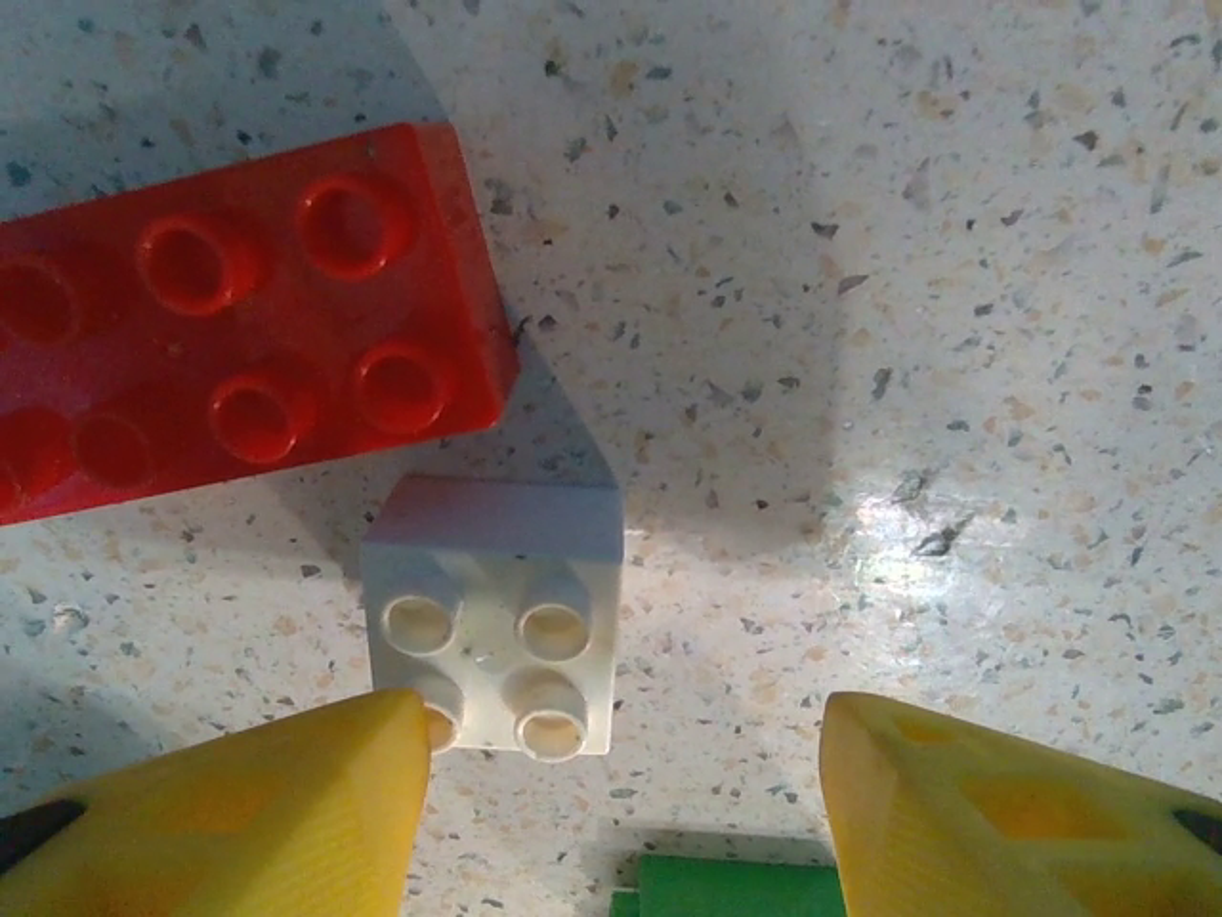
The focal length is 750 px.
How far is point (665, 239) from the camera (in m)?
0.091
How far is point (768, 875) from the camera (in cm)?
13.3
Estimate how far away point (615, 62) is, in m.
0.083
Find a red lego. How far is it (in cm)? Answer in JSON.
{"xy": [230, 316], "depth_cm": 7.6}
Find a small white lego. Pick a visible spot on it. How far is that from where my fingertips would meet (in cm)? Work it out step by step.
Where the fingertips would meet: at (620, 730), depth ~ 9.3 cm
Small white lego: at (497, 640), depth ~ 9.5 cm
Ahead = object depth - fingertip depth = 9.5 - 9.3 = 0.2 cm
Right of the fingertips ~ -1.6 cm
Down from the fingertips ~ -1.1 cm
Straight-line distance = sqrt(ahead**2 + right**2 + down**2) = sqrt(0.2**2 + (-1.6)**2 + (-1.1)**2) = 2.0 cm
